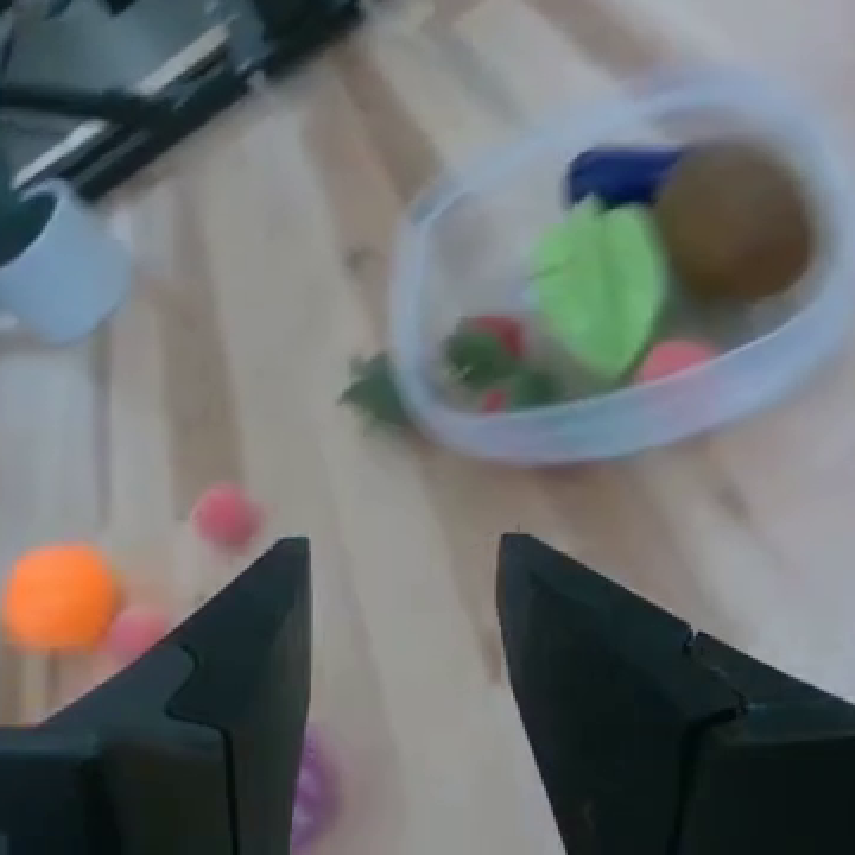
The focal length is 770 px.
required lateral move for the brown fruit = right
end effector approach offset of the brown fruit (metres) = 0.183
